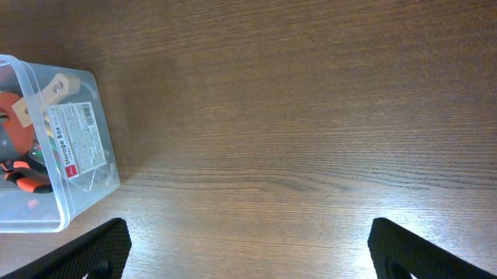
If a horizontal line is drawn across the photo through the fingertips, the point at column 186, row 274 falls below it.
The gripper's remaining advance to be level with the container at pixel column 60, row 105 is 184 mm.
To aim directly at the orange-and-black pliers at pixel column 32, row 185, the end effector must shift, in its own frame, down.
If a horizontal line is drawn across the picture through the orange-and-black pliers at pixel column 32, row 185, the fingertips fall below it.
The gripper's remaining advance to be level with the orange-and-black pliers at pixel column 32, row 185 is 236 mm.
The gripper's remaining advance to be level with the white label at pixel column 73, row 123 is 187 mm.
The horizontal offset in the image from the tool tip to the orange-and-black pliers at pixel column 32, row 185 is 322 mm left.
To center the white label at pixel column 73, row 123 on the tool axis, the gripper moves 194 mm left and 29 mm down.
